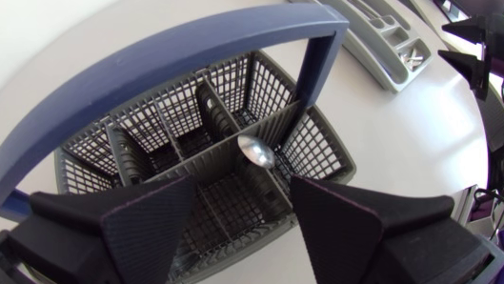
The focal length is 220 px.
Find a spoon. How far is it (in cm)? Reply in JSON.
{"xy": [257, 151], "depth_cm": 15.8}
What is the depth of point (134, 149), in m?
0.194
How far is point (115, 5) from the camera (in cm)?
43.8
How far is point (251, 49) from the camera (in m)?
0.071
